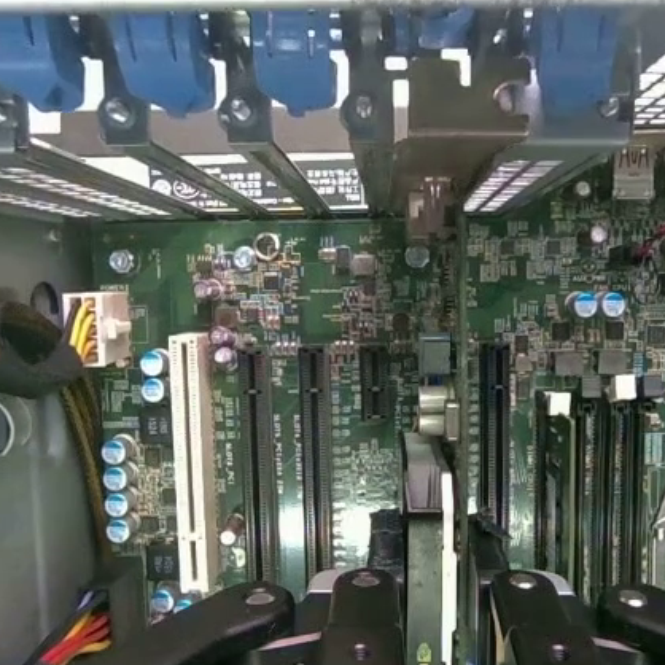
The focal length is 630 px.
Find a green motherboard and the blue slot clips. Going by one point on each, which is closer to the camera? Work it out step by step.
Green motherboard: at (358, 315), depth: about 21.6 cm
Blue slot clips: at (285, 61), depth: about 9.1 cm
Compare the depths: 9.1 < 21.6
Closer: blue slot clips
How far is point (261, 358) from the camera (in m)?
0.210
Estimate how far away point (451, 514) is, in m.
0.138
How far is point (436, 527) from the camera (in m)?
0.134
